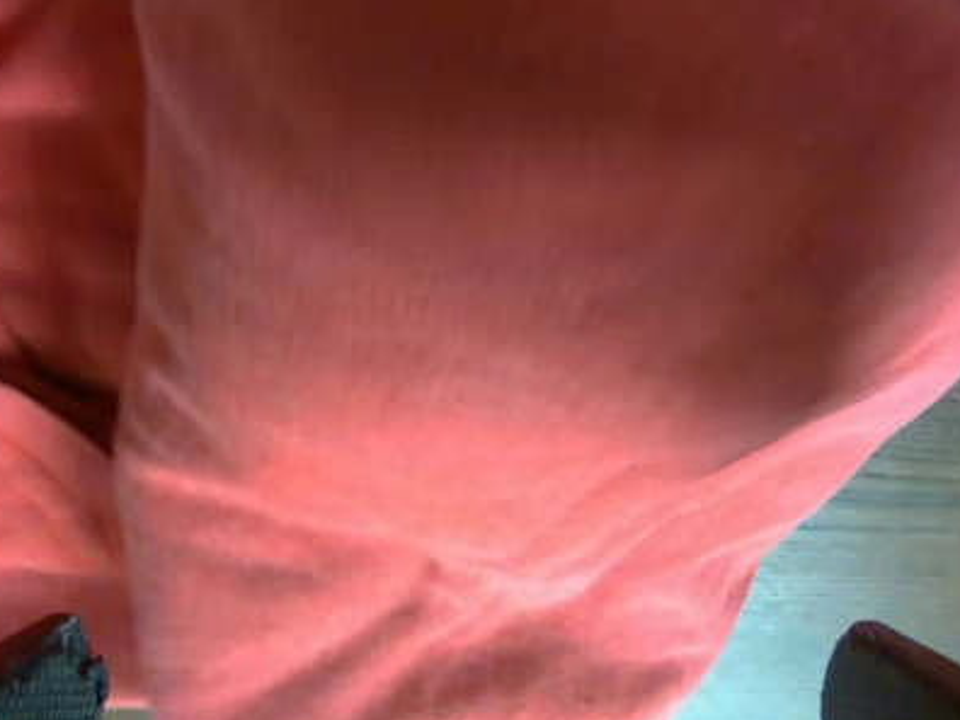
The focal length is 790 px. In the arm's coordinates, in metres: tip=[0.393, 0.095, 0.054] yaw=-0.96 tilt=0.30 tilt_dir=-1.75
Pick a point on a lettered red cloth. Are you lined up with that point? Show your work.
Lettered red cloth: at (330, 296)
Spot straight below the gripper: (418, 487)
Offset right in the image: about -0.009 m
Offset up in the image: about 0.032 m
Image right, in the arm's axes = (cos(yaw), sin(yaw)) = (cos(-0.96), sin(-0.96)) = (0.574, -0.819)
Image up, in the arm's axes = (-sin(yaw), cos(yaw)) = (0.819, 0.574)
Move = offset right * image right + offset up * image up = -0.009 * (0.574, -0.819) + 0.032 * (0.819, 0.574) = (0.021, 0.026) m
Target = tip + move = (0.393, 0.095) + (0.021, 0.026) = (0.414, 0.121) m
Length of the move = sqrt(0.021^2 + 0.026^2) = 0.033 m
Lined up (within 0.02 m)? 0.033 >= 0.02, so no
